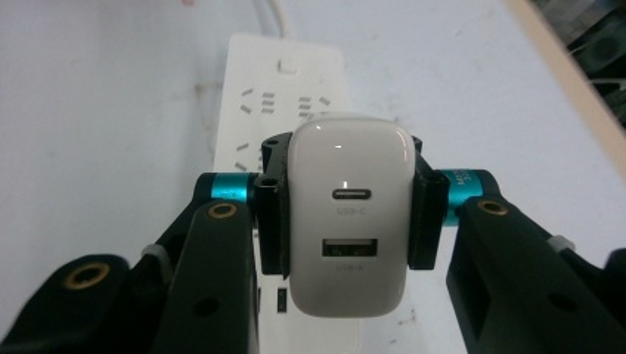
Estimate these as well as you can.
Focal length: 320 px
**Question:** gripper aperture needed for the white UGREEN charger at (x=350, y=164)?
**Answer:** Close to 0.033 m.

**Question:** In this image, which is closer: the power strip at (x=285, y=77) or the white UGREEN charger at (x=350, y=164)?
**Answer:** The white UGREEN charger is in front.

**Question:** What's the physical length of the white UGREEN charger at (x=350, y=164)?
**Answer:** That's around 0.058 m.

